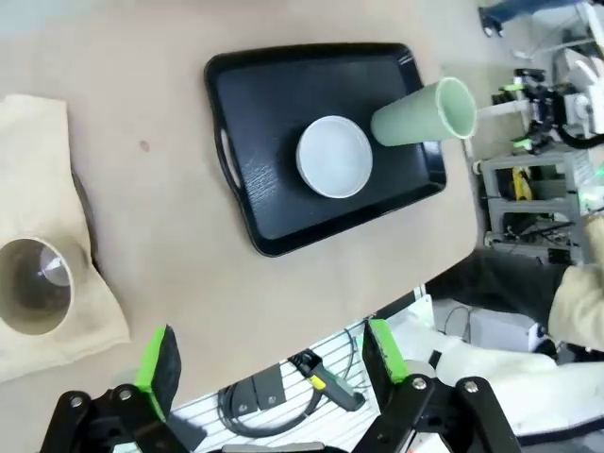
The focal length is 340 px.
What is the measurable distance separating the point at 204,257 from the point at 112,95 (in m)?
0.250

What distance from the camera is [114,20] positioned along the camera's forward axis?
0.366m

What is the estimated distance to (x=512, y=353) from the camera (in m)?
0.549

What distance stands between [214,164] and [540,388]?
0.635 metres

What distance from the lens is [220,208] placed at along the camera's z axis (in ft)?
1.481

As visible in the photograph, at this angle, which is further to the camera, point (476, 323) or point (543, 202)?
point (476, 323)

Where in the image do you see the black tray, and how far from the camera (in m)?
(275, 105), 0.472 m

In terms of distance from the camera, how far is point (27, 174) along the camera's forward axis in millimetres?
327

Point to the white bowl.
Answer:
(332, 156)

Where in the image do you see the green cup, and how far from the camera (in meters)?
[420,113], 0.421 meters

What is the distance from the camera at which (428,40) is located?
606mm

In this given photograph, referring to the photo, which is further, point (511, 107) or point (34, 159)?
point (511, 107)

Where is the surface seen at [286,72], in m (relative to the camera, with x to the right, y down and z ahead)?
(-0.012, -0.243, 0.477)

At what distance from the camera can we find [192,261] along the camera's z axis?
43.8cm

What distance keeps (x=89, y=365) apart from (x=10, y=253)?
220mm

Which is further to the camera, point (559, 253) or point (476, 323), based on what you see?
point (476, 323)

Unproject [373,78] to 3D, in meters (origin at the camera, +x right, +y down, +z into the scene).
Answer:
(0.136, -0.268, 0.543)

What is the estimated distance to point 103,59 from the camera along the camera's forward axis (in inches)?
14.47

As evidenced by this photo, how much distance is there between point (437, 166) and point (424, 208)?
0.082m

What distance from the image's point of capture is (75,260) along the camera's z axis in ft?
0.981

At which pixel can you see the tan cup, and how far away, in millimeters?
(33,286), 305 millimeters
